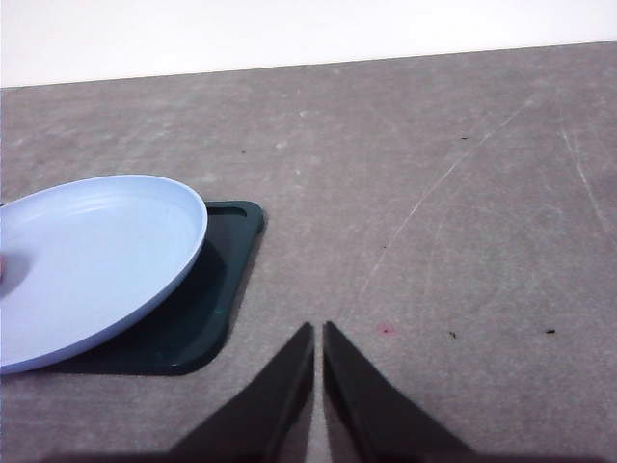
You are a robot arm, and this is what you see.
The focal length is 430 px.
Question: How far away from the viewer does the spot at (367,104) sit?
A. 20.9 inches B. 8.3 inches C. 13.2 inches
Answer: A.

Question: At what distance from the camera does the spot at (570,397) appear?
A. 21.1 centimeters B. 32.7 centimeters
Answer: A.

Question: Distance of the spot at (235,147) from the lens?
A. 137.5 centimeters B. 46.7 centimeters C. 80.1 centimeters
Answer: B.

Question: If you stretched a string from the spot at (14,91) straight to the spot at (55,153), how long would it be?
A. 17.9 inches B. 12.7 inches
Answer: B.

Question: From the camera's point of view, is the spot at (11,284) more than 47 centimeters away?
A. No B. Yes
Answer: A.

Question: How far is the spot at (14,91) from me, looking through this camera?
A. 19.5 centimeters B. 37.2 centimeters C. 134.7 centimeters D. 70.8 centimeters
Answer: D.

